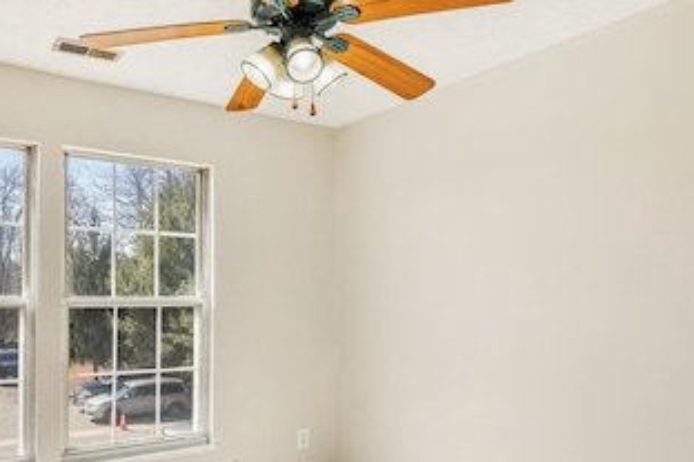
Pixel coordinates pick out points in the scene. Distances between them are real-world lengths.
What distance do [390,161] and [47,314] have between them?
85.8 inches

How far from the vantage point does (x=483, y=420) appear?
3.19 meters

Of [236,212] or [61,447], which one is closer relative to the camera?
[61,447]

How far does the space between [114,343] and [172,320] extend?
38cm

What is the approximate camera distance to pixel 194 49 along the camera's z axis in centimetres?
294

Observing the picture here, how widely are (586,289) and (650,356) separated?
1.27 feet

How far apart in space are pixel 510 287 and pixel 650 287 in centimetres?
68

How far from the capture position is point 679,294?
252 cm

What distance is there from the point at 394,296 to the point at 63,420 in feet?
6.65

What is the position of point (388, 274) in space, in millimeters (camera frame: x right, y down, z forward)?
(241, 287, 3857)

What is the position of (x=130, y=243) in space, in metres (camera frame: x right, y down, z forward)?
(-1.27, 0.08, 3.47)

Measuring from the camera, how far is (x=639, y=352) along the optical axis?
261 cm

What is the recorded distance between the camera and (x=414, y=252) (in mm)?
3687

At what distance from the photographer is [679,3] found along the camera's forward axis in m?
2.61

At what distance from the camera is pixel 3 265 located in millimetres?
3015

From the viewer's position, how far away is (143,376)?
345cm

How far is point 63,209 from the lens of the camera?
3.16m

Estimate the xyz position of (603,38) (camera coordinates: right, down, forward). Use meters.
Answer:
(1.08, -0.80, 2.84)

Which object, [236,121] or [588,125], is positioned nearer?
[588,125]

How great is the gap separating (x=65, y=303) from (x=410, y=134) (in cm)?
218
